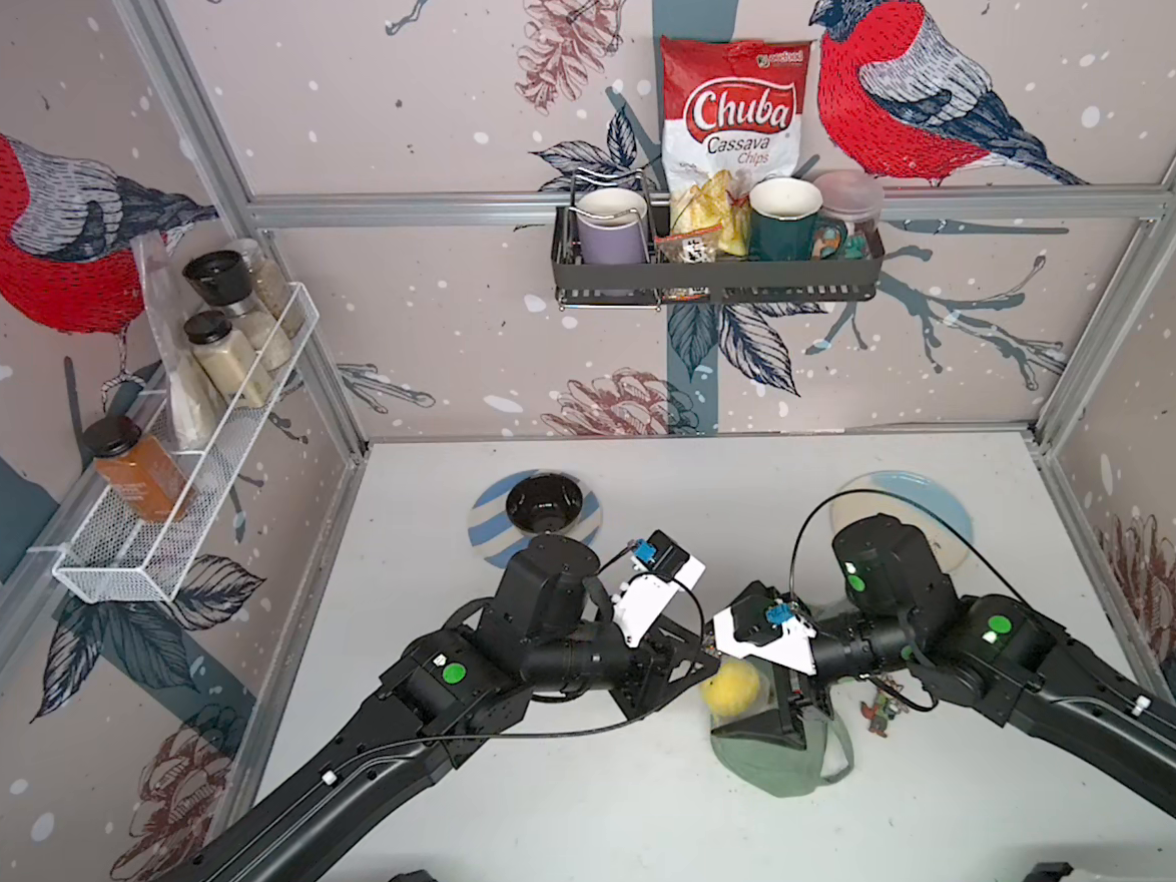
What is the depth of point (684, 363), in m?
1.198
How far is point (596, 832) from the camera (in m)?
0.837
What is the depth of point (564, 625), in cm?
54.9
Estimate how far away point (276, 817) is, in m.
0.434
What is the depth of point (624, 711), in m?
0.606
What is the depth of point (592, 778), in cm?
87.1
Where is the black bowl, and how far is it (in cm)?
(535, 495), 107.6 cm
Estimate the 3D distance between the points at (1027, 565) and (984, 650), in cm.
63.6
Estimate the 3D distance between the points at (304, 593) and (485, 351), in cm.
46.3
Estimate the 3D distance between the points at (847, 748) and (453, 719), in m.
0.543
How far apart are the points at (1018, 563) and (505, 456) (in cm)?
82.6
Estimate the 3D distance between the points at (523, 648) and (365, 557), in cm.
65.8
